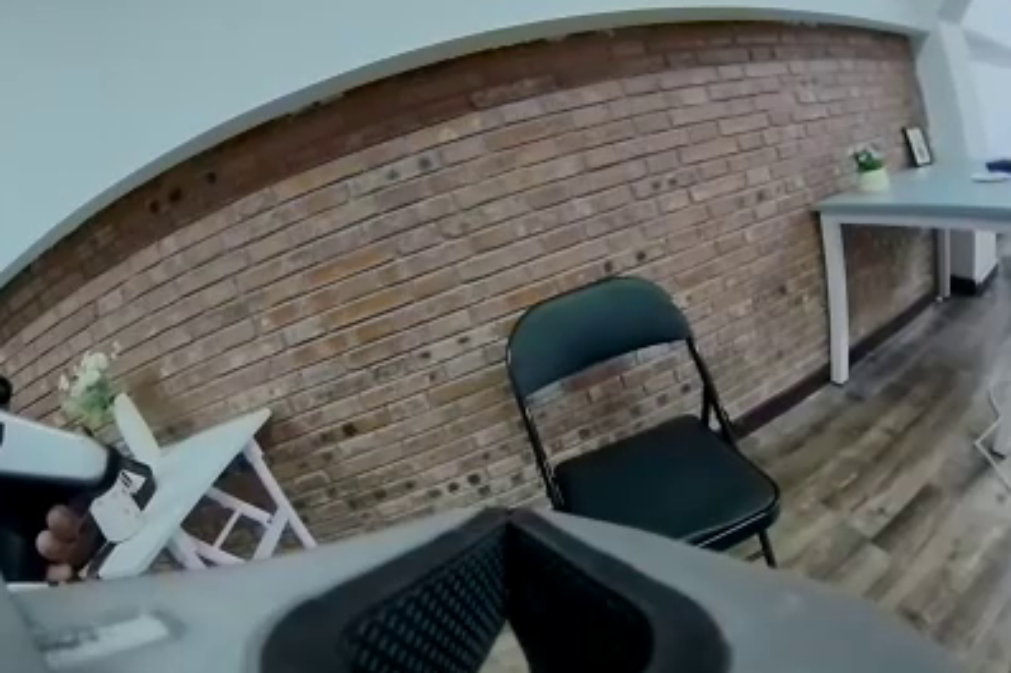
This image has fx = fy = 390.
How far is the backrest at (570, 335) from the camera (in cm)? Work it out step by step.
Real span ≈ 41.2 cm
Endpoints: (509, 358), (671, 299)
Span in pixels = √((671 - 509)² + (358 - 299)²) = 172 px
Depth = focal length × real span / span in pixels = 390 × 41.2 / 172 = 93.4 cm
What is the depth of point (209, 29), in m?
0.619
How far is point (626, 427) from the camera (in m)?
1.187
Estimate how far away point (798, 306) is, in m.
1.262
